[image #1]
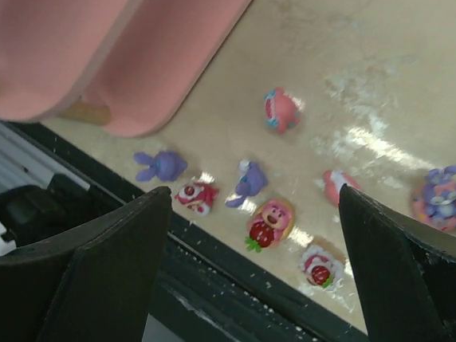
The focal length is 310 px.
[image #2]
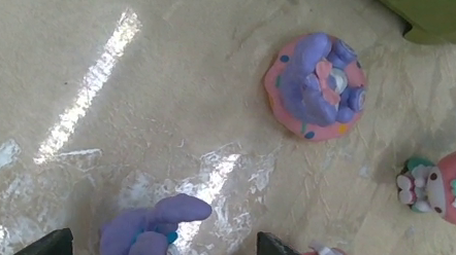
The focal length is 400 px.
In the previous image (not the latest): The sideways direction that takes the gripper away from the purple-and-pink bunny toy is left.
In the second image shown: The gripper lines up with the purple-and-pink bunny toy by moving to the left.
